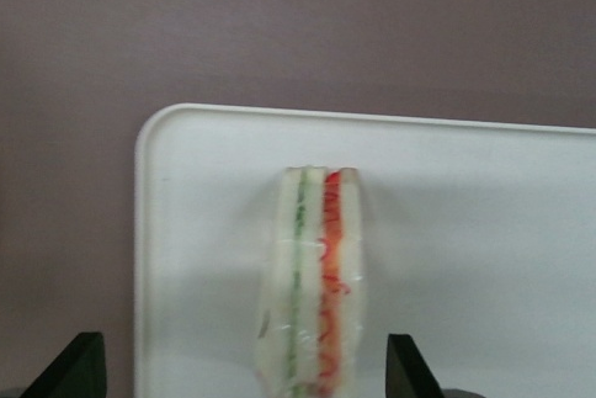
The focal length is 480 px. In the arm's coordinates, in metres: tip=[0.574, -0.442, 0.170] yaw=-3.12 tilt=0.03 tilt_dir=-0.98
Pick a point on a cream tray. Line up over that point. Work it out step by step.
Cream tray: at (503, 254)
Where the gripper would land: (267, 244)
Gap right in the picture: about 0.161 m
Gap up in the picture: about -0.019 m
Picture right, in the arm's axes = (cos(yaw), sin(yaw)) = (cos(-3.12), sin(-3.12)) = (-1.000, -0.022)
Picture up, in the arm's axes = (-sin(yaw), cos(yaw)) = (0.022, -1.000)
Move = gap right * picture right + gap up * picture up = 0.161 * (-1.000, -0.022) + (-0.019) * (0.022, -1.000) = (-0.161, 0.015) m
Goal = tip + move = (0.574, -0.442) + (-0.161, 0.015) = (0.413, -0.427) m
Length of the move = sqrt((-0.161)^2 + 0.015^2) = 0.162 m
Lined up before the move (within 0.02 m)? 0.162 >= 0.02, so no
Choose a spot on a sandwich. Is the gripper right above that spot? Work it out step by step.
Sandwich: at (313, 304)
Where the gripper would land: (267, 244)
Gap right in the picture: about 0.025 m
Gap up in the picture: about -0.025 m
Picture right, in the arm's axes = (cos(yaw), sin(yaw)) = (cos(-3.12), sin(-3.12)) = (-1.000, -0.022)
Picture up, in the arm's axes = (-sin(yaw), cos(yaw)) = (0.022, -1.000)
Move = gap right * picture right + gap up * picture up = 0.025 * (-1.000, -0.022) + (-0.025) * (0.022, -1.000) = (-0.026, 0.024) m
Goal = tip + move = (0.574, -0.442) + (-0.026, 0.024) = (0.548, -0.418) m
Length of the move = sqrt((-0.026)^2 + 0.024^2) = 0.035 m
Lined up (within 0.02 m)? 0.035 >= 0.02, so no
